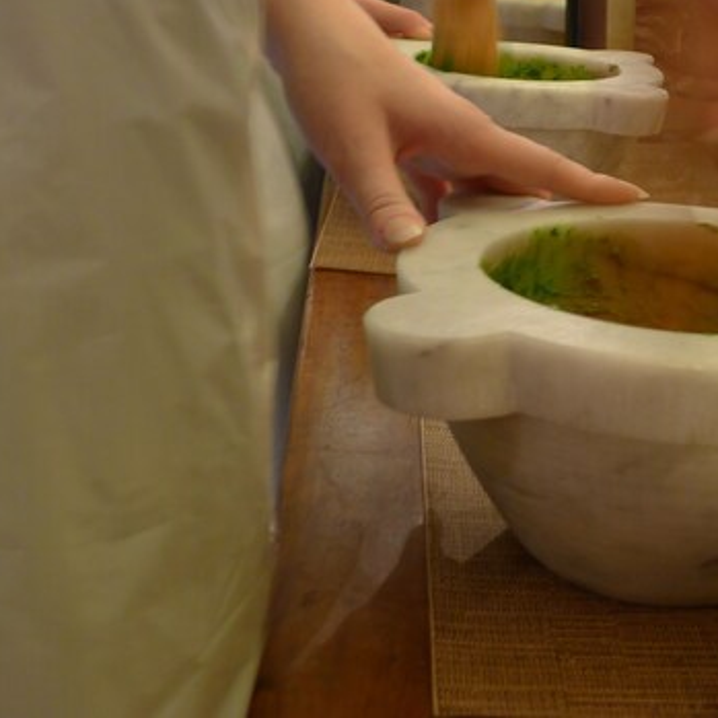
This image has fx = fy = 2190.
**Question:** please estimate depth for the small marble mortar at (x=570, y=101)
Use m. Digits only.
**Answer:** 1.601

